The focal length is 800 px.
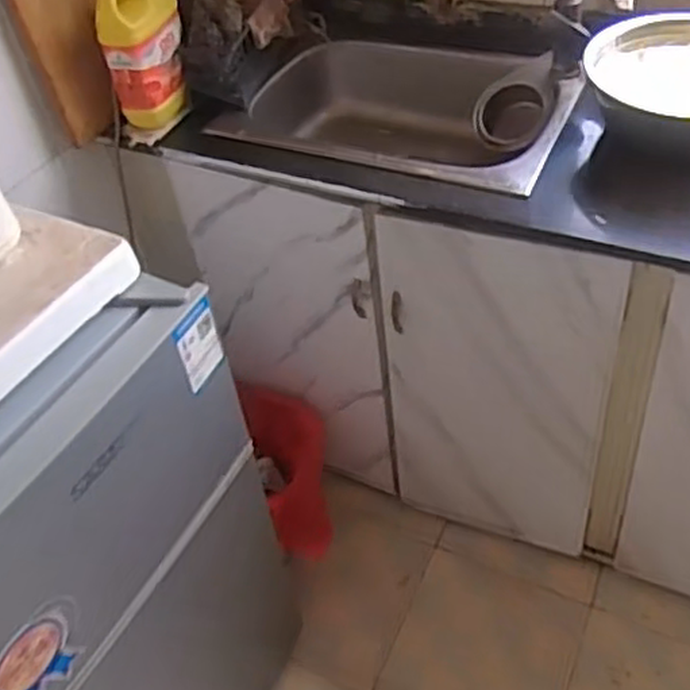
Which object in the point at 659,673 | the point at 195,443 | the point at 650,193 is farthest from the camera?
the point at 659,673

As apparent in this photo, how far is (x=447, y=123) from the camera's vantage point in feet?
4.715

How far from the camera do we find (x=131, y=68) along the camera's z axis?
3.806 ft

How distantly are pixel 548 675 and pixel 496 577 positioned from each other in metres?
0.185

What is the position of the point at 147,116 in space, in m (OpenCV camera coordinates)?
(-0.305, -0.355, 1.222)

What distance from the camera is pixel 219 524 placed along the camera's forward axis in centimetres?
108.6

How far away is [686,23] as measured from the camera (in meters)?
1.072

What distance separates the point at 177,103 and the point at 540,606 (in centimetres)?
106.2

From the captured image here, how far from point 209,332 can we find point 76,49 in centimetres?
57.5

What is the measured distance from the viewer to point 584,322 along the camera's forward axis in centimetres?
109.8

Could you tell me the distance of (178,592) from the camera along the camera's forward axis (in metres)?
1.052

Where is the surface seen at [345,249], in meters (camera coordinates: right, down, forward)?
(0.001, -0.146, 1.193)

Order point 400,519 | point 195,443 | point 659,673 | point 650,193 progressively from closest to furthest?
1. point 195,443
2. point 650,193
3. point 659,673
4. point 400,519

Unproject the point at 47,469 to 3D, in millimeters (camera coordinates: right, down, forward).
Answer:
(-273, 111, 765)

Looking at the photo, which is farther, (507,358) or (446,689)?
(446,689)

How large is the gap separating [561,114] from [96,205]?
2.456 feet

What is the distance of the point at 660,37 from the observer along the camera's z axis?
1080 mm

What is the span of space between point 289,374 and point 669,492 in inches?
25.33

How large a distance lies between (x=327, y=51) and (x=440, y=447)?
2.420 ft

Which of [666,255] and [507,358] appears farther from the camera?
[507,358]

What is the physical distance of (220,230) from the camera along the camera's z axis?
1.320 metres

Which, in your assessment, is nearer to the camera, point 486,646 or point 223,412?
point 223,412

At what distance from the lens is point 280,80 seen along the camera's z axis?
4.510 ft
